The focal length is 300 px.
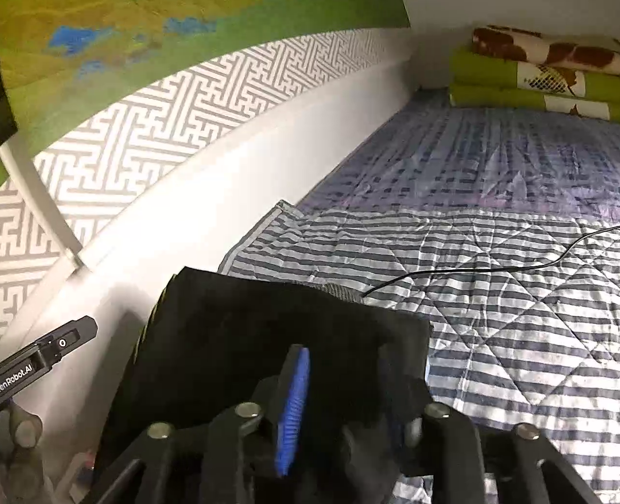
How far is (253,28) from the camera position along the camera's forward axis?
0.491m

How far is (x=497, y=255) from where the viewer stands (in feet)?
1.115

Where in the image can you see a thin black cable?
[509,269]

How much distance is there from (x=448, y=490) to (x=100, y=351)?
0.513 metres

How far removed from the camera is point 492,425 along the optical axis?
194 millimetres

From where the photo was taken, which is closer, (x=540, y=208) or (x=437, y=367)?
(x=437, y=367)

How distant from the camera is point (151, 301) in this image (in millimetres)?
462

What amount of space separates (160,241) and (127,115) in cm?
21.7

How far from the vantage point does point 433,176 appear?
0.569m

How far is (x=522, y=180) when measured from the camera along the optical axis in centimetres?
44.5

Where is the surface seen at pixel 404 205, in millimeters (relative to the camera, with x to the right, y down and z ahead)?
(167, -85, 518)

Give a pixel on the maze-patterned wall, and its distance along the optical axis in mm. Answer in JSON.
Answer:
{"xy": [170, 144], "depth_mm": 411}

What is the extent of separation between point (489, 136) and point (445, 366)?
660 mm

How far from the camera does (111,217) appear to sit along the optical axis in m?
0.348

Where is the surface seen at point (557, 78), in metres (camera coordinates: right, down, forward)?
(0.767, -0.591, 0.601)

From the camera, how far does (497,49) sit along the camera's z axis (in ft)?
2.247

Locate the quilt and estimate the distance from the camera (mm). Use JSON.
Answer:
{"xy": [558, 352], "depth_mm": 208}

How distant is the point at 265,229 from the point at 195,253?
0.489 ft

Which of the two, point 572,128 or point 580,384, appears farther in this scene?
point 572,128
